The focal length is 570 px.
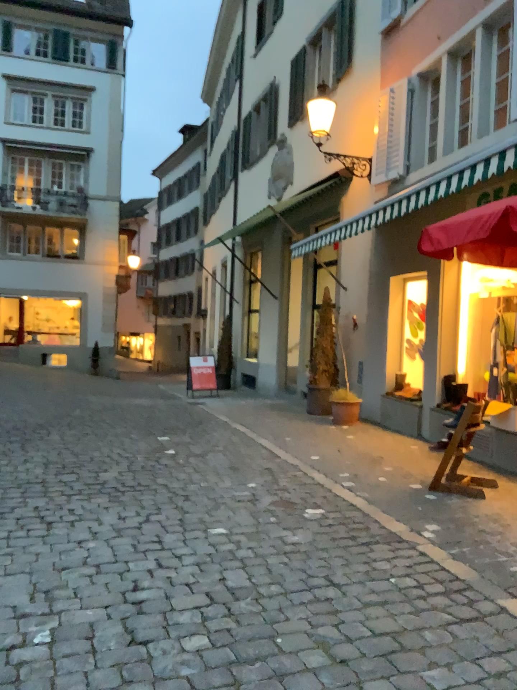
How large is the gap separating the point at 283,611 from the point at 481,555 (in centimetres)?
148

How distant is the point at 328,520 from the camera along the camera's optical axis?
4035 millimetres

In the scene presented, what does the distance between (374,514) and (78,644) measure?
2421mm

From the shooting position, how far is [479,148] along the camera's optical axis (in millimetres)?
4102

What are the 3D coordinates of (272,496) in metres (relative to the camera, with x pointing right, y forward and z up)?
(0.12, 4.54, -1.26)

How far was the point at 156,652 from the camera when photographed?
232 cm

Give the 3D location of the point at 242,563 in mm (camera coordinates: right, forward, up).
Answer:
(-85, 3215, -1266)

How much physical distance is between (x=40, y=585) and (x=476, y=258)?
2917 mm

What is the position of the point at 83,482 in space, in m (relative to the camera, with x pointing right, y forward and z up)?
(-1.41, 4.64, -1.17)

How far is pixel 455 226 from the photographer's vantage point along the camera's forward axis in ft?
10.1

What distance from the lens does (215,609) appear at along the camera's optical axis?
8.81 ft

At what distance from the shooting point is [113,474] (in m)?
4.93

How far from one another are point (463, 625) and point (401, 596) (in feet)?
1.10

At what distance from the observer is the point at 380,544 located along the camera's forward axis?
3602 mm

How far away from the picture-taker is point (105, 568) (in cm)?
307

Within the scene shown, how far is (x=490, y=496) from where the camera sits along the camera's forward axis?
4594mm
